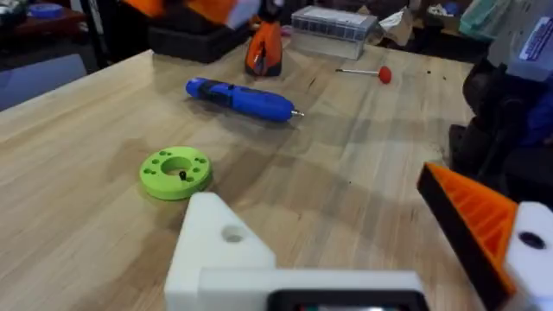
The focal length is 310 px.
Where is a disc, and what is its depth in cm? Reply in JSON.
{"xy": [171, 186], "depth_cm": 37.7}
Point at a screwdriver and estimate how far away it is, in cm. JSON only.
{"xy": [262, 104], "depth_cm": 52.1}
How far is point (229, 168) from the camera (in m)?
0.44
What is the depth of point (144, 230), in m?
0.35
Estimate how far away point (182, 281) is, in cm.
11.8
